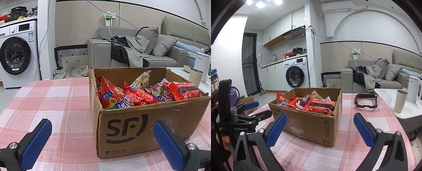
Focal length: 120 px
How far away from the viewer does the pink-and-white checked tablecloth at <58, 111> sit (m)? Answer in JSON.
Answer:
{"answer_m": 0.298}
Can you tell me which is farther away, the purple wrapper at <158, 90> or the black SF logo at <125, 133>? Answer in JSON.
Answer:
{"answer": "purple wrapper"}
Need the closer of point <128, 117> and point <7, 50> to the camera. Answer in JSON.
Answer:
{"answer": "point <128, 117>"}
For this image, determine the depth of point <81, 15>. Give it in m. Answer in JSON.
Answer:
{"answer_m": 1.765}
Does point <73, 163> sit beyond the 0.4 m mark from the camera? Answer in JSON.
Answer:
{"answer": false}
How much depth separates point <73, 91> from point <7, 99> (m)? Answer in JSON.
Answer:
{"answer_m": 0.762}
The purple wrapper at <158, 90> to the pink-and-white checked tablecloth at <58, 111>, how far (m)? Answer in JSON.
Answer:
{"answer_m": 0.246}
